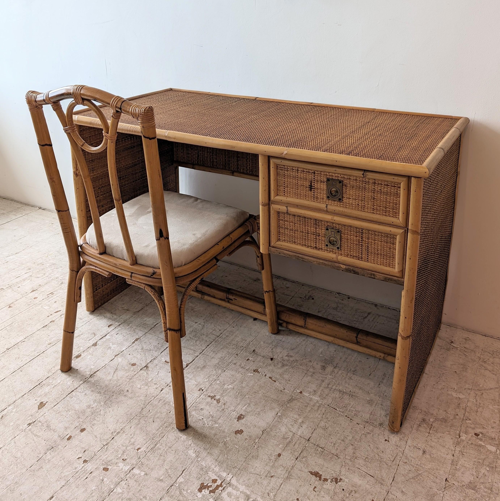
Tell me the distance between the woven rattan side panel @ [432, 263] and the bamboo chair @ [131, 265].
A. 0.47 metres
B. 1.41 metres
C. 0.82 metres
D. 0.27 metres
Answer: C
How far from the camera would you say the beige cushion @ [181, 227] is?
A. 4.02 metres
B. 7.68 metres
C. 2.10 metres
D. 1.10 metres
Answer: C
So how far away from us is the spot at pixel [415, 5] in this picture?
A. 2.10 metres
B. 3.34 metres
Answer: A
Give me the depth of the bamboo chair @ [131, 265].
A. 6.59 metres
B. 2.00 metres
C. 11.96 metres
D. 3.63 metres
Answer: B
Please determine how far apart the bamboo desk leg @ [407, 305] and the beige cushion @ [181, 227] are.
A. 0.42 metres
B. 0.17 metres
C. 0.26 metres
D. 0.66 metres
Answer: D
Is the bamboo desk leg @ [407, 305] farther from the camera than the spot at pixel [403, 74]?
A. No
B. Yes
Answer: A
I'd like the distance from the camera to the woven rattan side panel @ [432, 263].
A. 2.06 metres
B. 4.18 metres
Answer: A
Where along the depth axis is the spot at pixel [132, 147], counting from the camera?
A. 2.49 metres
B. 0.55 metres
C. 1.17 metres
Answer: A
